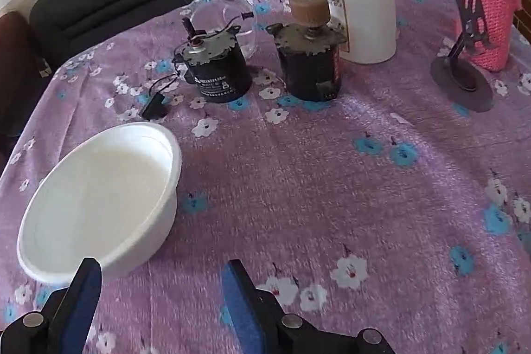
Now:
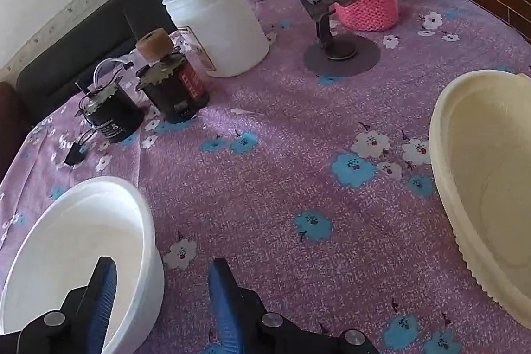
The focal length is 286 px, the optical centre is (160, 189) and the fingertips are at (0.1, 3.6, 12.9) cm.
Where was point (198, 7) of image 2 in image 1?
out of view
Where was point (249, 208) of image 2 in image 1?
[413, 231]
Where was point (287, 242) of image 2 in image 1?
[446, 273]
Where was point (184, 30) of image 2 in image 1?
[334, 0]
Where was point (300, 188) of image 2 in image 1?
[452, 220]
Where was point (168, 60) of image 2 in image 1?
[318, 29]
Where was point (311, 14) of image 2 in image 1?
[461, 40]
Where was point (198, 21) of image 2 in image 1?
out of view
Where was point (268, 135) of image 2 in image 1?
[428, 156]
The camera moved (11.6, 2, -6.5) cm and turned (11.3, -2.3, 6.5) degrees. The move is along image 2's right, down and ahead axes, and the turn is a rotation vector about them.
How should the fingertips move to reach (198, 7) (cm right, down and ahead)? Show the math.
Match in image 1: out of view, so can't triangulate
Depth ≈ 23.2 cm
Right of the camera ≈ 3.7 cm
Down from the camera ≈ -17.5 cm
From the fingertips = (right, down, depth) − fingertips = (3.7, -17.5, 23.2) − (0.1, 3.6, 12.9) = (3.6, -21.1, 10.3) cm
Would the fingertips close on that exact spot? no
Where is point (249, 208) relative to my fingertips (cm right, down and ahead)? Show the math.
Match in image 1: (413, 231)
Lens distortion: too large to triangulate
Depth ≈ 18.2 cm
Right of the camera ≈ 5.9 cm
Down from the camera ≈ 1.2 cm
From the fingertips = (right, down, depth) − fingertips = (5.9, 1.2, 18.2) − (0.1, 3.6, 12.9) = (5.8, -2.4, 5.3) cm
Would the fingertips close on that exact spot? no
